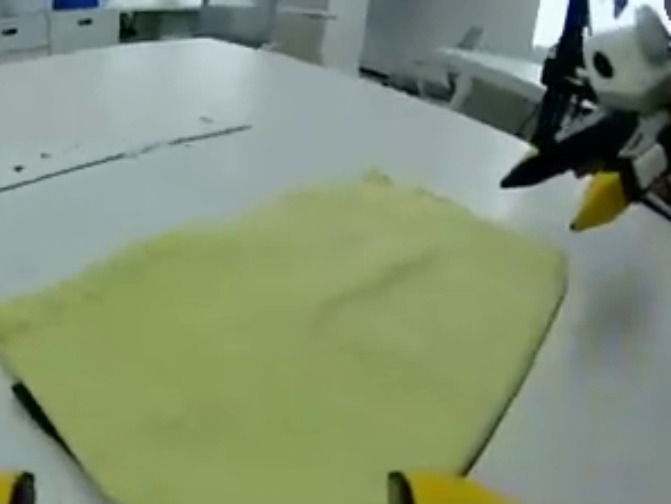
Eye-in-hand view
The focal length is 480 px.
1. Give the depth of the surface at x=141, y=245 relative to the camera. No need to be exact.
I'd say 28 cm.
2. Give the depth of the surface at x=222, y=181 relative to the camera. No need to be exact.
I'd say 40 cm.
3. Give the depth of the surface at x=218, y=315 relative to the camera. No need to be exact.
I'd say 24 cm.
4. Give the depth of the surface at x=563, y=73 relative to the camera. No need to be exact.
I'd say 88 cm.
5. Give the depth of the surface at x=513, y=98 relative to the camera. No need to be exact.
I'd say 233 cm.
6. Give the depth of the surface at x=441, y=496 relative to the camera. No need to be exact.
I'd say 10 cm.
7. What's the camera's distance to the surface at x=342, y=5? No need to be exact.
It's about 419 cm away.
